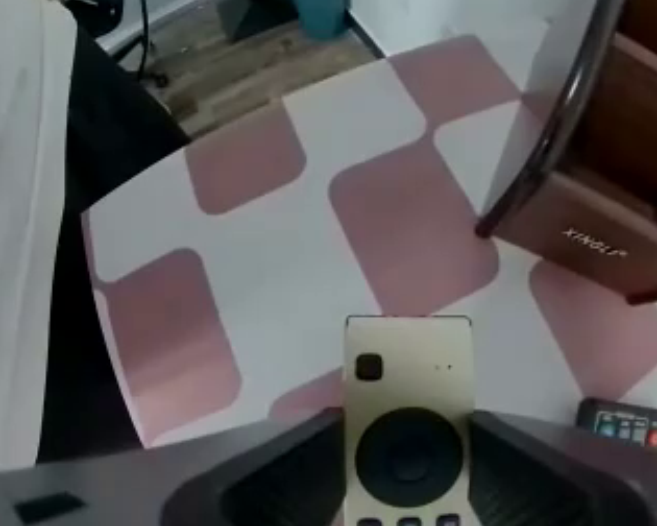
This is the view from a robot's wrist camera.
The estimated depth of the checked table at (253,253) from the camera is 16.4 centimeters.
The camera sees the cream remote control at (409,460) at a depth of 9.3 centimeters.
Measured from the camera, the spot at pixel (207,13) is 134.5 centimeters away.
